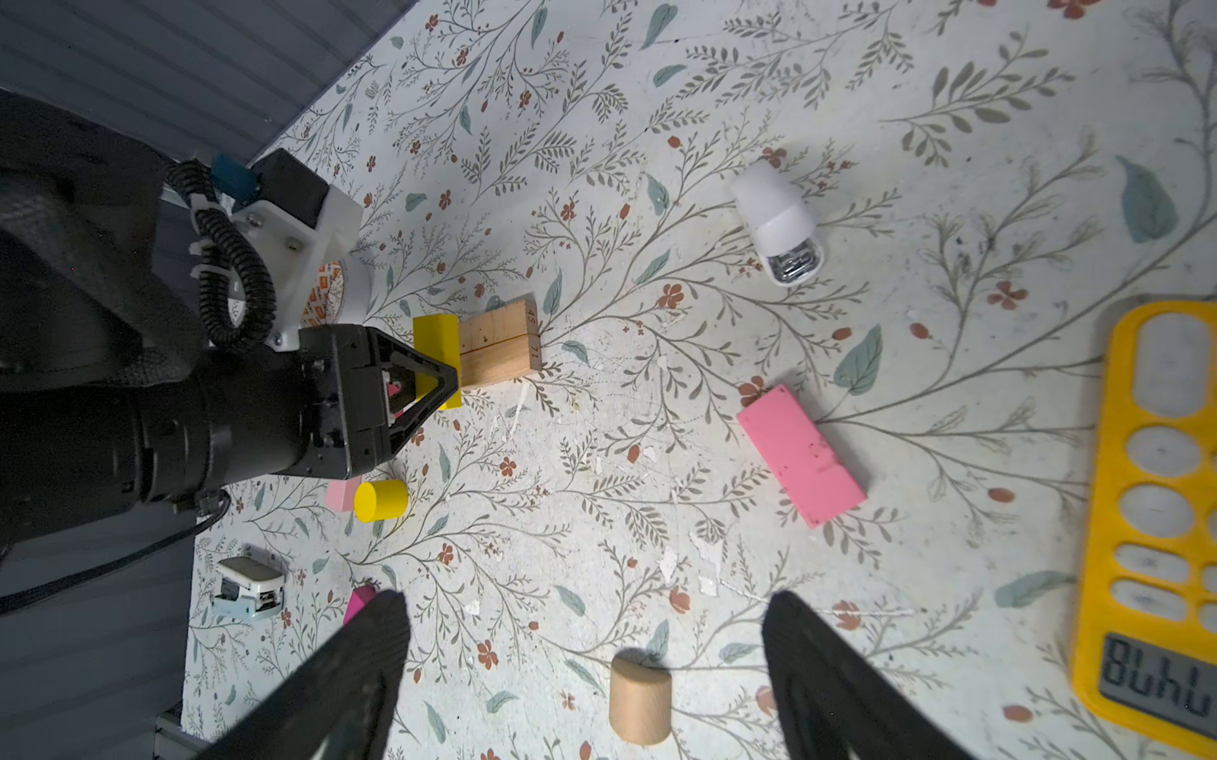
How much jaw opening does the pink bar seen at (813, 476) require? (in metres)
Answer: 0.028 m
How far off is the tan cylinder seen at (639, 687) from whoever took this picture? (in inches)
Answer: 9.0 in
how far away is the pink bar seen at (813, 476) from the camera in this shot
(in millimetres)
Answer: 200 mm
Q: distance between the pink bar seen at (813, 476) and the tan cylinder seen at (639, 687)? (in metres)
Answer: 0.140 m
